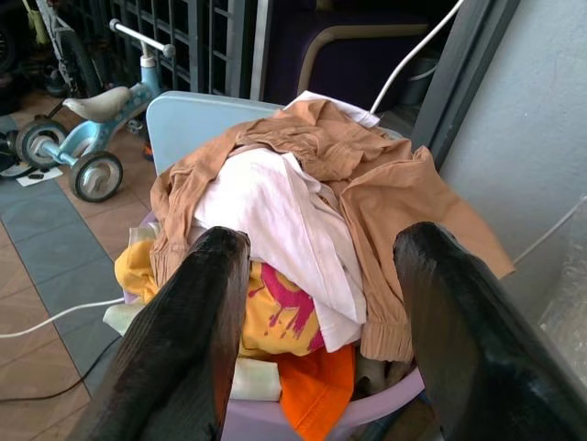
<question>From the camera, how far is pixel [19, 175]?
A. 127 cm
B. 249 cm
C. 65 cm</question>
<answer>A</answer>
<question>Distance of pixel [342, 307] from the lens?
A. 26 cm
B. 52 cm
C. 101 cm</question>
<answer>A</answer>
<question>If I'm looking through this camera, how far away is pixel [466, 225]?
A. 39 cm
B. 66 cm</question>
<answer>A</answer>
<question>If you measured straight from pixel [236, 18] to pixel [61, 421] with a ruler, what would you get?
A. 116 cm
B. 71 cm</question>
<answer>A</answer>
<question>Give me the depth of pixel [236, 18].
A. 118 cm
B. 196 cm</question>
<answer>A</answer>
